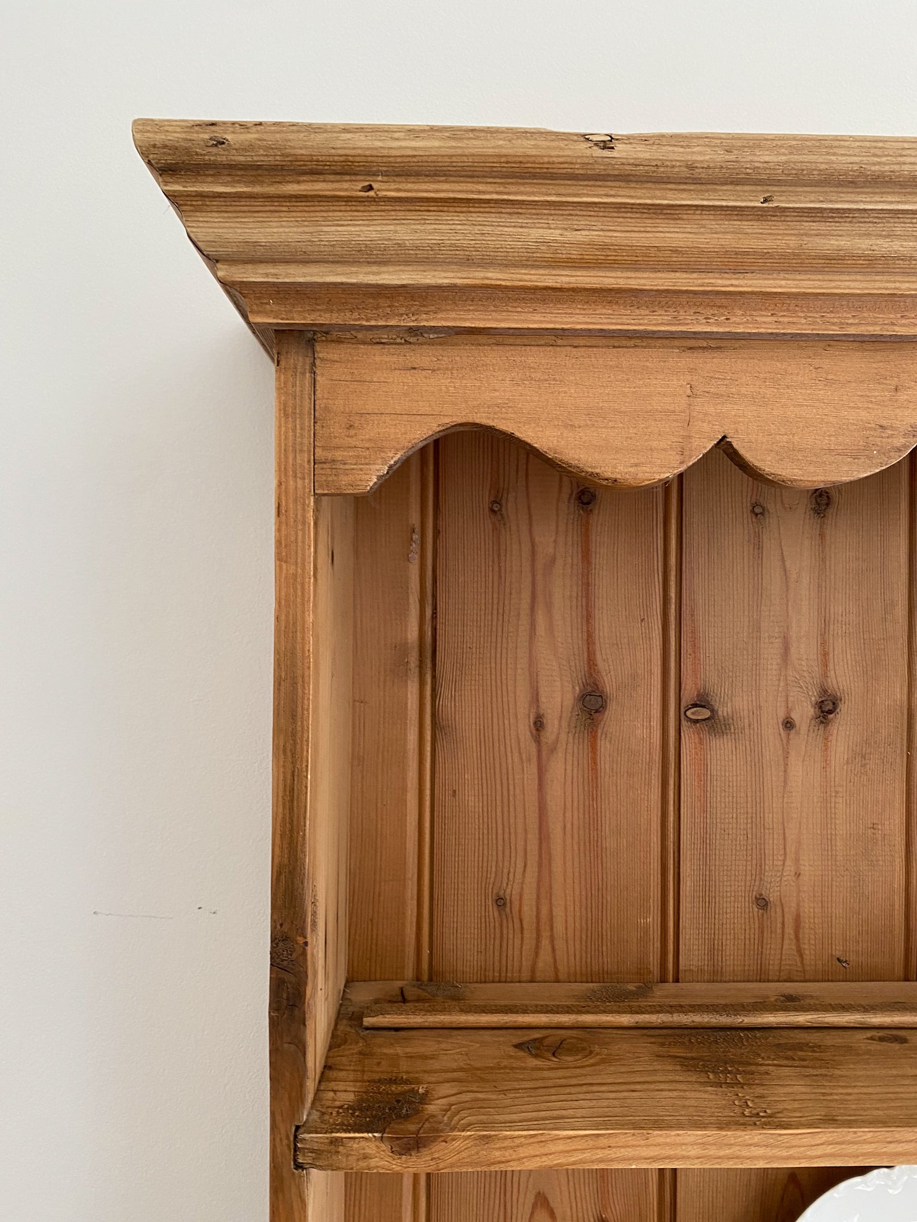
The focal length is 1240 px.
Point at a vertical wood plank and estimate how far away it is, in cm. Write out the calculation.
Pixel: (547, 722)
Edges: (539, 459), (554, 979)
Span in the image = sqrt((554 - 539)^2 + (979 - 459)^2) = 520 px
Actual span ≈ 25.0 cm
Depth = focal length * actual span / span in the image = 1240 * 25.0 / 520 = 59.6 cm
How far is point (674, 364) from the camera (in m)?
0.464
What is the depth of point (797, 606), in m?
0.602
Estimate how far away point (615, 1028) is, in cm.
54.1
